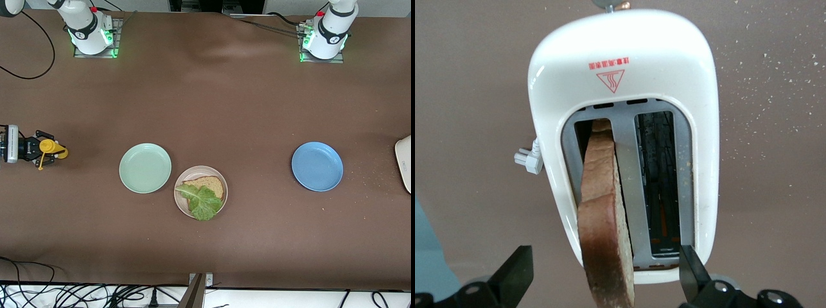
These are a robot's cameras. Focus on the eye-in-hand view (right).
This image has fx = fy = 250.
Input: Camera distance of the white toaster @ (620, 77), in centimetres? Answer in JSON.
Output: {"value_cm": 14.8}
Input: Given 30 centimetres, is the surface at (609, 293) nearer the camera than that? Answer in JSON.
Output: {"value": true}
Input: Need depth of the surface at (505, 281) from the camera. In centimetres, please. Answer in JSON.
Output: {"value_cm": 11.6}
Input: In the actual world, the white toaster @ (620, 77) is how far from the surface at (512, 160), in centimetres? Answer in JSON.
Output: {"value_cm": 27.3}
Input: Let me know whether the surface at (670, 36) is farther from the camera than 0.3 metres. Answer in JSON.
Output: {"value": false}
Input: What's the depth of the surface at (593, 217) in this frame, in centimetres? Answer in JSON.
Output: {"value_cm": 12.5}
